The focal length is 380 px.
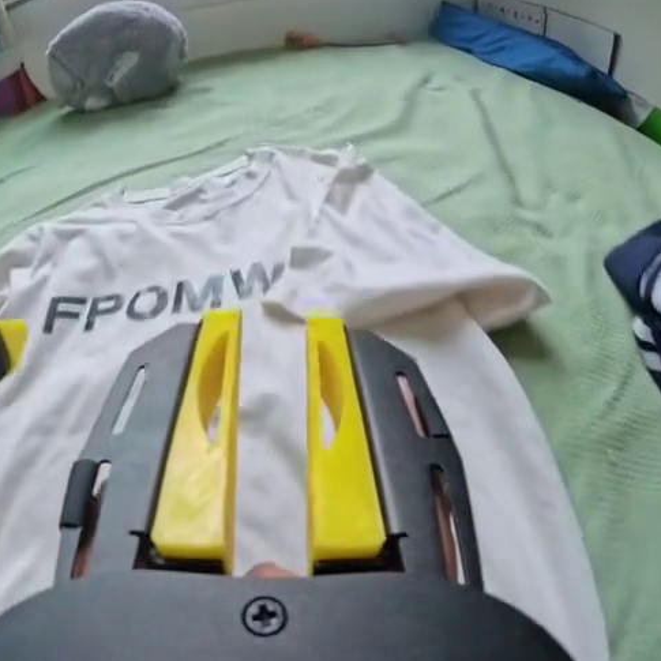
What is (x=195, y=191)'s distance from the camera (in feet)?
1.427

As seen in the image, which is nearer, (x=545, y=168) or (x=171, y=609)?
(x=171, y=609)

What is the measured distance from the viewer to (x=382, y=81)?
0.750m

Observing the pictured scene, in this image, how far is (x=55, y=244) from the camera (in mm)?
365

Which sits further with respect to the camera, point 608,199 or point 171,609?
point 608,199

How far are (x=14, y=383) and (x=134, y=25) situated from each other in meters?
0.907

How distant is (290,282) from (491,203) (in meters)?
0.249

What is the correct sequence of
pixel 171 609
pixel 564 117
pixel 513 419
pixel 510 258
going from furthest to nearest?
pixel 564 117, pixel 510 258, pixel 513 419, pixel 171 609

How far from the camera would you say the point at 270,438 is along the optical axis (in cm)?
24.4

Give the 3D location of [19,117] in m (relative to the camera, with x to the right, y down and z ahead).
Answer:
(-1.069, -0.760, 0.920)

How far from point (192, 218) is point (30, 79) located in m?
1.346

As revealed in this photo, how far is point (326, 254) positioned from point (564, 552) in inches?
12.04

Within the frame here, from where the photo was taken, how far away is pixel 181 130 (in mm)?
641

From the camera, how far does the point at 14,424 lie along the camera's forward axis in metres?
0.248

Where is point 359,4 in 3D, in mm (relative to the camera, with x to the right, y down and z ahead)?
(142, -1149, 1066)

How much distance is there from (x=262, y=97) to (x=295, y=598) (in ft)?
2.872

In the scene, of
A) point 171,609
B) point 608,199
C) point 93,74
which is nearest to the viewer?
point 171,609

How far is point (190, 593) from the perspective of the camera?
0.045 meters

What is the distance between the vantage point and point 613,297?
1.044 feet

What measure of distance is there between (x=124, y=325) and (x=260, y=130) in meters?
0.444

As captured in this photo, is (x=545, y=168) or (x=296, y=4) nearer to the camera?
(x=545, y=168)

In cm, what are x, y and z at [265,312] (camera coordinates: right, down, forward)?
(-5.5, -1.5, 31.6)

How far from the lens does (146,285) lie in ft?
1.143
